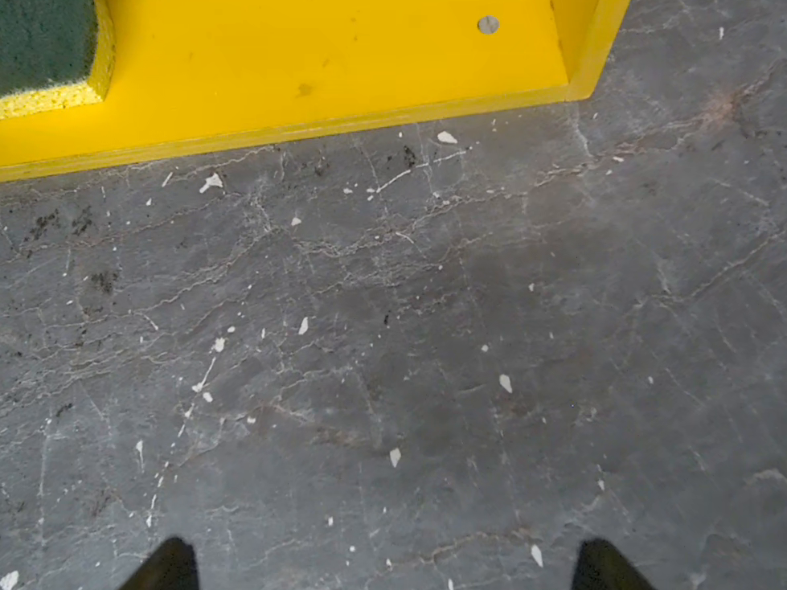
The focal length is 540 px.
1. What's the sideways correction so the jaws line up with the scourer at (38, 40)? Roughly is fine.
155mm left
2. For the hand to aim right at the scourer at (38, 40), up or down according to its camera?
up
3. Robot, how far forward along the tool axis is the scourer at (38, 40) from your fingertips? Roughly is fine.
201mm
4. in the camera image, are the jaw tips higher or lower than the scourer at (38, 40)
lower
